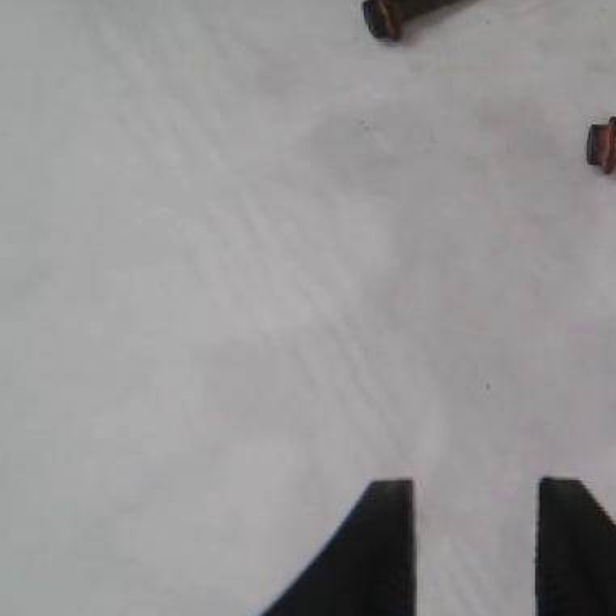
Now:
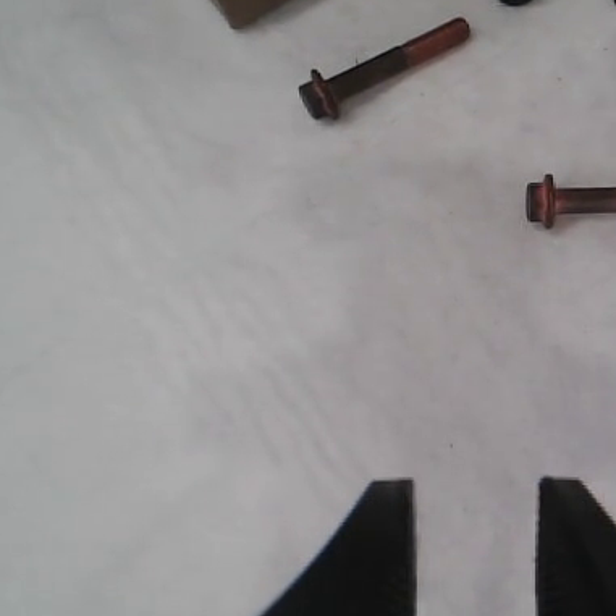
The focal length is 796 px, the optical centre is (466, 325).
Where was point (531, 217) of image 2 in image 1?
[590, 160]
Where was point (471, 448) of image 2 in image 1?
[507, 391]
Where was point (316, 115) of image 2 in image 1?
[377, 34]
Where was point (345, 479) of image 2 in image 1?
[377, 409]
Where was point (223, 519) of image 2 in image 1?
[253, 437]
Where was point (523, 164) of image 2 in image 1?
[587, 103]
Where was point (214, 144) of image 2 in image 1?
[270, 56]
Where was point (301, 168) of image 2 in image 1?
[357, 89]
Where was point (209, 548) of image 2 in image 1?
[237, 464]
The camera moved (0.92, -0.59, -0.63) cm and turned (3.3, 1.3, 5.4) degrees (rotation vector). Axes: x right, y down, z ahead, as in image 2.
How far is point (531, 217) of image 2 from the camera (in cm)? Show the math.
Match in image 1: (590, 160)
Lens distortion: small
Without the rotation = (590, 160) rotated by (-3.3, -1.3, -5.4) degrees = (557, 198)
Disparity in x = 557 - 531 = 26 px
Pixels from centre = 557 - 466 = 91 px
Depth = (focal length * move right - pixels from centre * move ahead) / disparity = (796 * 0.92 - 91 * (-0.63)) / 26 = (732.32 - (-57.33)) / 26 = 789.65 / 26 = 30.4 cm
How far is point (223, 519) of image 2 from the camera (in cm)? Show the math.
Match in image 1: (253, 437)
Lens distortion: small
Without the rotation = (253, 437) rotated by (-3.3, -1.3, -5.4) degrees = (245, 506)
Disparity in x = 245 - 223 = 22 px
Pixels from centre = 245 - 466 = -221 px
Depth = (focal length * move right - pixels from centre * move ahead) / disparity = (796 * 0.92 - (-221) * (-0.63)) / 22 = (732.32 - 139.23) / 22 = 593.09 / 22 = 27.0 cm
